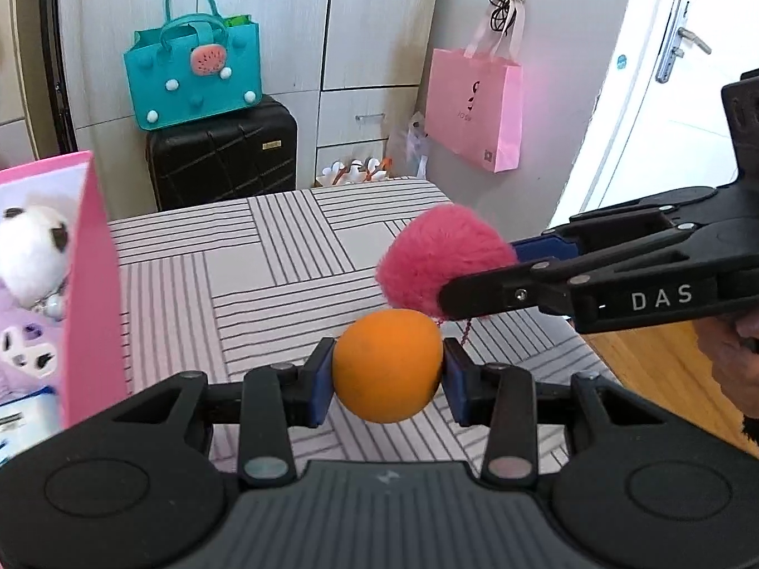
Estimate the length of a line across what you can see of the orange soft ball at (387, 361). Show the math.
True span ≈ 4.0 cm
Edge pixels: (385, 424), (389, 309)
Apparent span = √((389 - 385)² + (424 - 309)²) = 115 px
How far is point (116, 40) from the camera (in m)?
0.746
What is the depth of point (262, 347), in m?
0.288
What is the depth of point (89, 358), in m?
0.166
